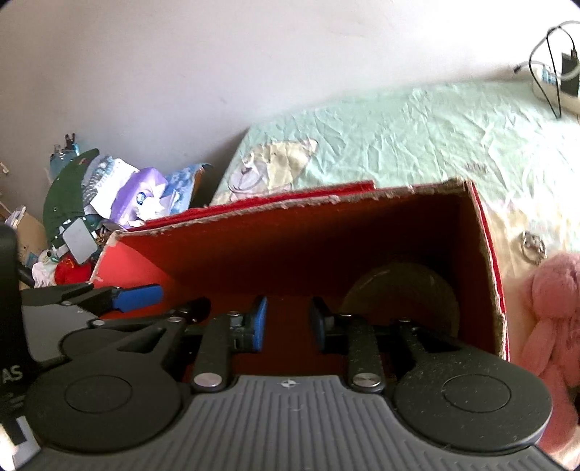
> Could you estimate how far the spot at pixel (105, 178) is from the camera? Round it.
It's 52 cm away.
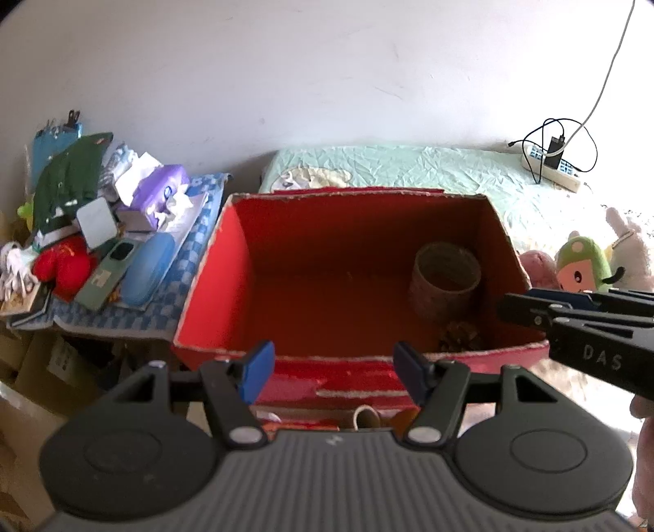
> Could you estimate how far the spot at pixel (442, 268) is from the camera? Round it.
It's 36 cm away.
